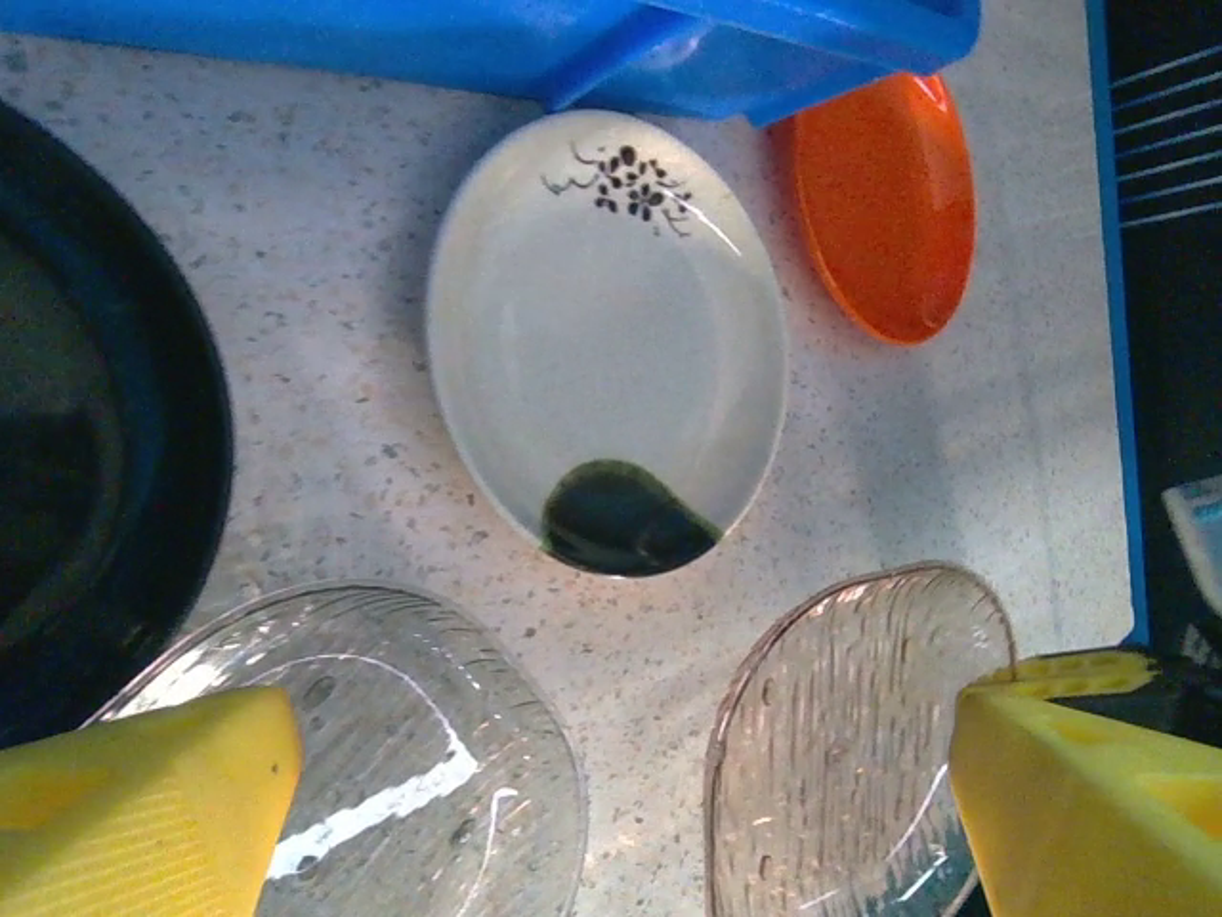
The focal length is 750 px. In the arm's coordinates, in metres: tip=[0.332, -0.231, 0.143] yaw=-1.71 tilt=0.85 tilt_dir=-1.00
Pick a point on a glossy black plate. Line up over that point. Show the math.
Glossy black plate: pixel (96, 440)
Spot straight below the gripper: (296, 605)
Offset right in the picture ≈ -0.046 m
Offset up in the picture ≈ 0.041 m
Picture right, in the arm's axes = (cos(yaw), sin(yaw)) = (cos(-1.71), sin(-1.71)) = (-0.139, -0.990)
Picture up, in the arm's axes = (-sin(yaw), cos(yaw)) = (0.990, -0.139)
Move = offset right × picture right + offset up × picture up = -0.046 × (-0.139, -0.990) + 0.041 × (0.990, -0.139) = (0.047, 0.040) m
Target = tip + move = (0.332, -0.231) + (0.047, 0.040) = (0.379, -0.191) m
Distance to move = √(0.047² + 0.040²) = 0.062 m
Lined up to begin with (within 0.02 m)? 0.062 ≥ 0.02, so no
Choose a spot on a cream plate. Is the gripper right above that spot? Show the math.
Cream plate: pixel (608, 363)
Spot straight below the gripper: (296, 605)
Offset right in the picture ≈ 0.102 m
Offset up in the picture ≈ 0.074 m
Picture right, in the arm's axes = (cos(yaw), sin(yaw)) = (cos(-1.71), sin(-1.71)) = (-0.139, -0.990)
Picture up, in the arm's axes = (-sin(yaw), cos(yaw)) = (0.990, -0.139)
Move = offset right × picture right + offset up × picture up = 0.102 × (-0.139, -0.990) + 0.074 × (0.990, -0.139) = (0.059, -0.111) m
Target = tip + move = (0.332, -0.231) + (0.059, -0.111) = (0.391, -0.342) m
Distance to move = √(0.059² + (-0.111)²) = 0.126 m
Lined up (within 0.02 m)? 0.126 ≥ 0.02, so no
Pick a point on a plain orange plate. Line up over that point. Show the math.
Plain orange plate: pixel (883, 201)
Spot straight below the gripper: (296, 605)
Offset right in the picture ≈ 0.268 m
Offset up in the picture ≈ 0.170 m
Picture right, in the arm's axes = (cos(yaw), sin(yaw)) = (cos(-1.71), sin(-1.71)) = (-0.139, -0.990)
Picture up, in the arm's axes = (-sin(yaw), cos(yaw)) = (0.990, -0.139)
Move = offset right × picture right + offset up × picture up = 0.268 × (-0.139, -0.990) + 0.170 × (0.990, -0.139) = (0.131, -0.289) m
Target = tip + move = (0.332, -0.231) + (0.131, -0.289) = (0.463, -0.520) m
Distance to move = √(0.131² + (-0.289)²) = 0.317 m
Lined up to begin with (within 0.02 m)? 0.317 ≥ 0.02, so no
